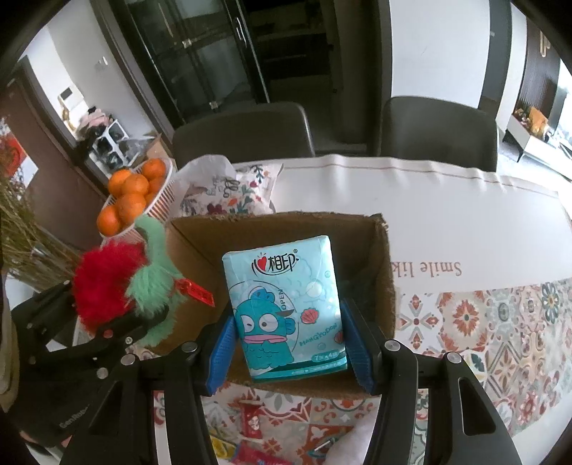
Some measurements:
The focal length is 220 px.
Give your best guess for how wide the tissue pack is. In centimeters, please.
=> 5.1 centimeters.
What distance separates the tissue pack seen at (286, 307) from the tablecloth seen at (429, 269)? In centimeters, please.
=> 29.4 centimeters.
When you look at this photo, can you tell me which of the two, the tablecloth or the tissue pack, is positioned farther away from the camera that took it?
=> The tablecloth.
